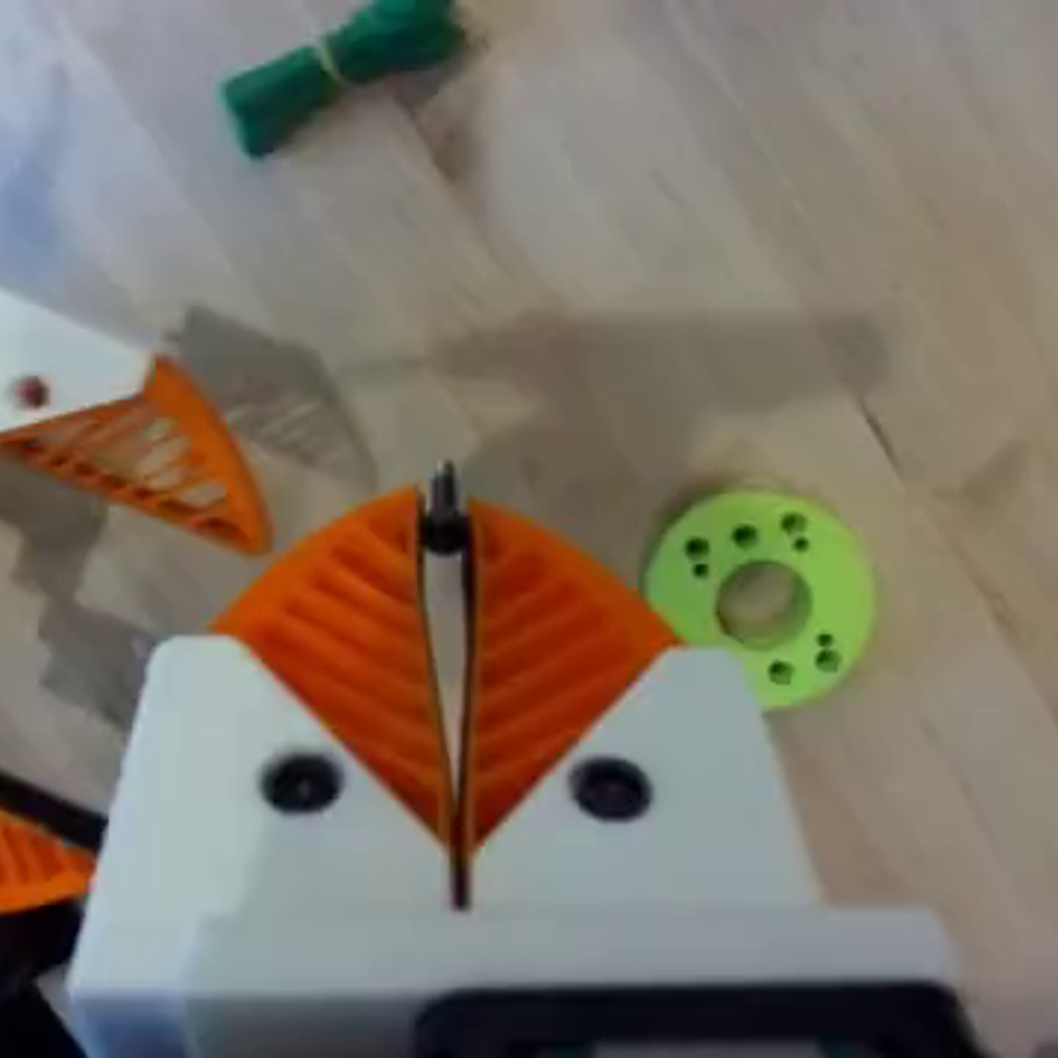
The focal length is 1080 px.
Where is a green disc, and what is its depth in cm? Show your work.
Location: (756, 539)
Edge pixels: (681, 515), (857, 658)
Apparent size = sqrt((857 - 681)^2 + (658 - 515)^2) = 227 px
True size ≈ 9.0 cm
Depth = focal length * true size / apparent size = 1080 * 9.0 / 227 = 42.8 cm
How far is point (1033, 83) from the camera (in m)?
0.407
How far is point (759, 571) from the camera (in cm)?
44.2
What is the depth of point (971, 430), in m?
0.428
